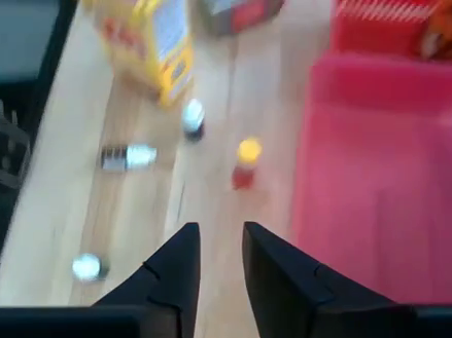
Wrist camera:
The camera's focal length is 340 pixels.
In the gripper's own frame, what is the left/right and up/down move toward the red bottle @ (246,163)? Right 2.7 cm and down 2.0 cm.
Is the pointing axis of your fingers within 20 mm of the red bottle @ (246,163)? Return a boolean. false
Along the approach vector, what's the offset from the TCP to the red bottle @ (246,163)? About 14.7 cm.
